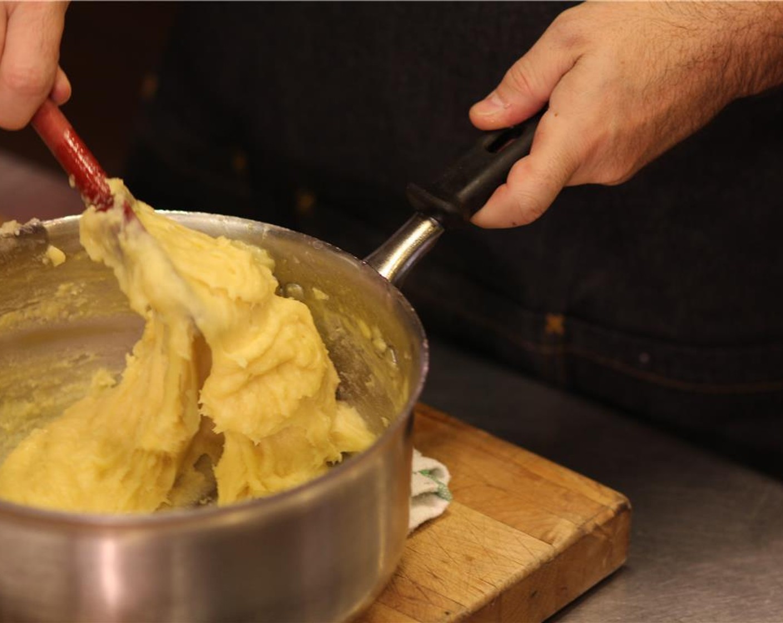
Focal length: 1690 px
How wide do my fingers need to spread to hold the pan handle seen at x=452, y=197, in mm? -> Somewhere near 28 mm.
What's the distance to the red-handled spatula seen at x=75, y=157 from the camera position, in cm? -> About 89.4 cm from the camera.
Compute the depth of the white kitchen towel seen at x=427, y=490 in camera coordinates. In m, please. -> The white kitchen towel seen at x=427, y=490 sits about 0.955 m away.
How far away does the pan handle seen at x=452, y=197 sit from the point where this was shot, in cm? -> 92.8 cm from the camera.
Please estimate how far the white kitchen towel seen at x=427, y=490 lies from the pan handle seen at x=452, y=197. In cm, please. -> Approximately 16.6 cm.
